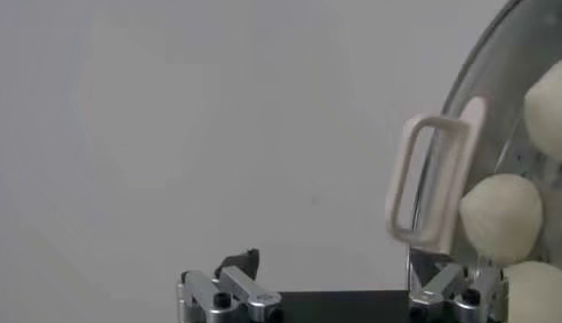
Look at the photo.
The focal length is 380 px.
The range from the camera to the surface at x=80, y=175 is 24.3 inches.
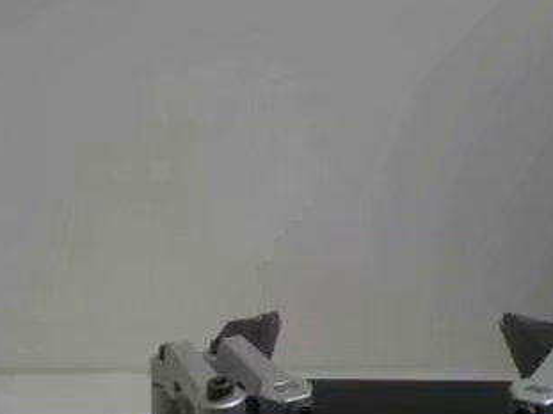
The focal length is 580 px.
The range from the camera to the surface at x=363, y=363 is 27.4 inches.
